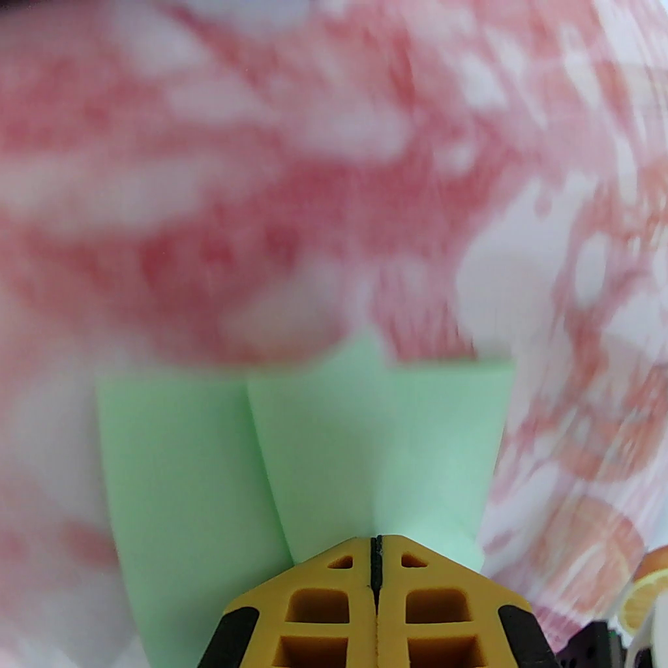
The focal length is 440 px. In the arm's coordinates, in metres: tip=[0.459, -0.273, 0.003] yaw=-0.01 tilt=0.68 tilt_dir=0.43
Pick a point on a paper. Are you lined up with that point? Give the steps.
Paper: pixel (334, 443)
Going straight down, the gripper lands at: (350, 539)
Offset right in the picture ≈ -0.004 m
Offset up in the picture ≈ 0.027 m
Picture right, in the arm's axes = (cos(yaw), sin(yaw)) = (cos(-0.01), sin(-0.01)) = (1.000, -0.010)
Picture up, in the arm's axes = (-sin(yaw), cos(yaw)) = (0.010, 1.000)
Move = offset right × picture right + offset up × picture up = -0.004 × (1.000, -0.010) + 0.027 × (0.010, 1.000) = (-0.004, 0.027) m
Target = tip + move = (0.459, -0.273) + (-0.004, 0.027) = (0.455, -0.246) m
Distance to move = √((-0.004)² + 0.027²) = 0.027 m
Lined up (within 0.02 m)? 0.027 ≥ 0.02, so no
